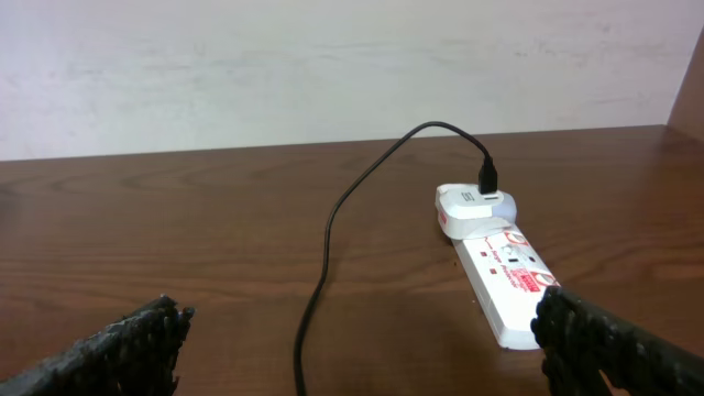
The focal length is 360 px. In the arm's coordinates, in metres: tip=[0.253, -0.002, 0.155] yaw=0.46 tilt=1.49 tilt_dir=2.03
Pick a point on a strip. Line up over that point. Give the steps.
Strip: at (512, 281)
Going straight down, the gripper lands: below the picture
Offset right in the picture ≈ 0.124 m
Offset up in the picture ≈ 0.152 m
Picture right, in the arm's axes = (cos(yaw), sin(yaw)) = (cos(0.46), sin(0.46)) = (0.896, 0.444)
Picture up, in the arm's axes = (-sin(yaw), cos(yaw)) = (-0.444, 0.896)
Move = offset right × picture right + offset up × picture up = 0.124 × (0.896, 0.444) + 0.152 × (-0.444, 0.896) = (0.044, 0.191) m
Goal = tip + move = (0.253, -0.002) + (0.044, 0.191) = (0.297, 0.189) m
Distance to move = √(0.044² + 0.191²) = 0.196 m
Lined up before moving (within 0.02 m)? 0.196 ≥ 0.02, so no
